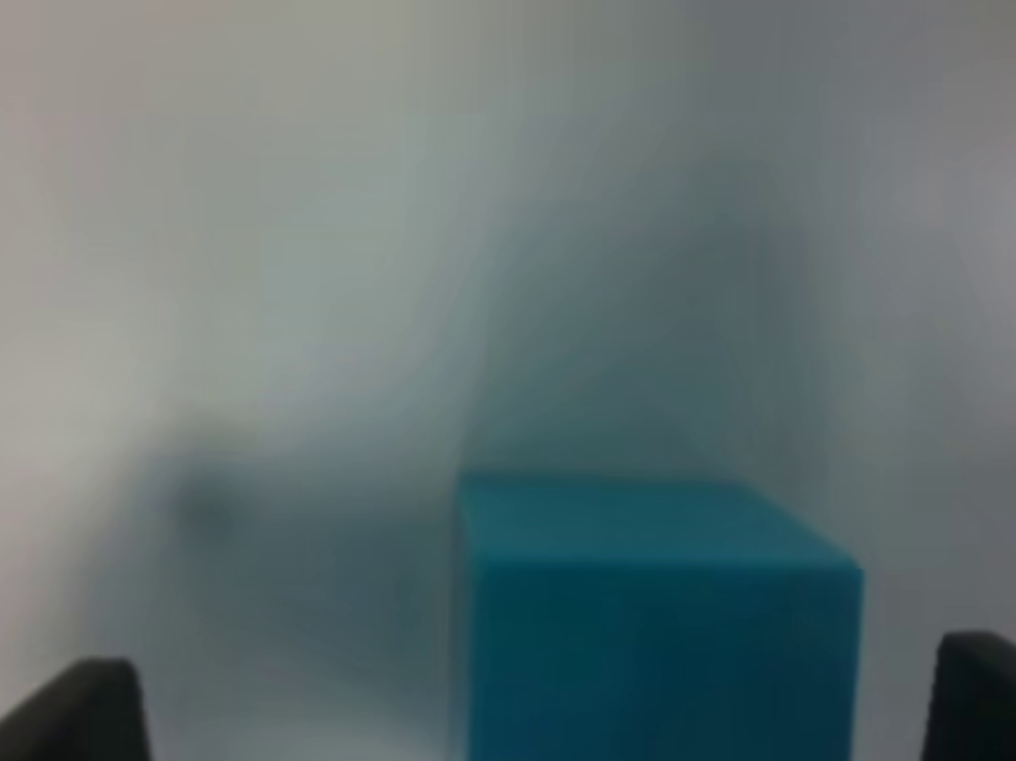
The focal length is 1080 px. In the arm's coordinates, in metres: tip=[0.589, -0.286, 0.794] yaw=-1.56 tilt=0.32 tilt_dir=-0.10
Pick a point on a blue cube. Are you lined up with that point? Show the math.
Blue cube: pixel (655, 656)
Where the gripper would land: (513, 698)
Offset right in the image ≈ 0.014 m
Offset up in the image ≈ 0.007 m
Image right, in the arm's axes = (cos(yaw), sin(yaw)) = (cos(-1.56), sin(-1.56)) = (0.011, -1.000)
Image up, in the arm's axes = (-sin(yaw), cos(yaw)) = (1.000, 0.011)
Move = offset right × image right + offset up × image up = 0.014 × (0.011, -1.000) + 0.007 × (1.000, 0.011) = (0.007, -0.014) m
Goal = tip + move = (0.589, -0.286) + (0.007, -0.014) = (0.596, -0.300) m
Distance to move = √(0.007² + (-0.014)²) = 0.016 m
Lined up (within 0.02 m)? 0.016 < 0.02, so yes
